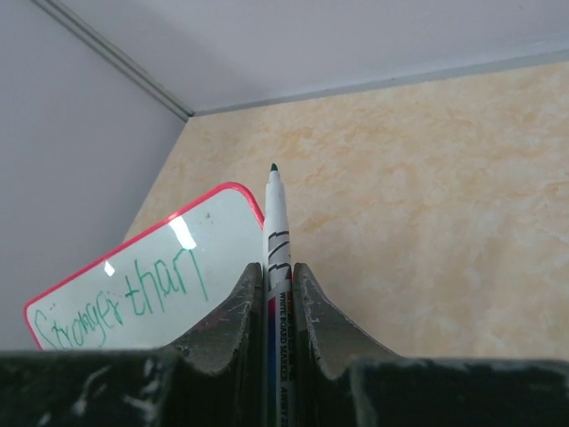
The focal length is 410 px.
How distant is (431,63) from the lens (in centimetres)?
60.8

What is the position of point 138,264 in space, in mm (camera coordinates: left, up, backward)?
(160, -56, -449)

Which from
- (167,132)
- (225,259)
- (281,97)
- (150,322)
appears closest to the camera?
(225,259)

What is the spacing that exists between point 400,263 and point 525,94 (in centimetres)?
26.2

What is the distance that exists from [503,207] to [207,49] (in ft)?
2.113

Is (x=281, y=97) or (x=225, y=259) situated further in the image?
(x=281, y=97)

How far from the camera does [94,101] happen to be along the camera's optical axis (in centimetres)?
96.8

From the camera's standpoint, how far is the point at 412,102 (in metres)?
0.610

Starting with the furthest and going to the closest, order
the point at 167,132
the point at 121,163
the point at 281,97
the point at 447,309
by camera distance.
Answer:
the point at 167,132 > the point at 121,163 > the point at 281,97 > the point at 447,309

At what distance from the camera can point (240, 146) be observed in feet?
2.805

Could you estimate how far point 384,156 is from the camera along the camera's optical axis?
0.591 meters

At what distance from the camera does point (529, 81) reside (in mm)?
502

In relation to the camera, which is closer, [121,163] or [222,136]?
[222,136]

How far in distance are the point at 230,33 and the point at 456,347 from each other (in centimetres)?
64.5

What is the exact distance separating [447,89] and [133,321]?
1.708 ft

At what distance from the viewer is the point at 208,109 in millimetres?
1039

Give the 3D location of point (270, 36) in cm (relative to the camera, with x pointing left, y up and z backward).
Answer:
(2.4, 31.1, -71.5)

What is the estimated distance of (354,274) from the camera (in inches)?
20.74

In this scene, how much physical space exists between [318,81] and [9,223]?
709mm

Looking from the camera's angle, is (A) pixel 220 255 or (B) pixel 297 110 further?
(B) pixel 297 110

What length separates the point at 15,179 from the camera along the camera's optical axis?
0.870 meters

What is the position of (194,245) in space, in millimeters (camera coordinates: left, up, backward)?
(89, -32, -408)

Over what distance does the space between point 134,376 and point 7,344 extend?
1.068 m
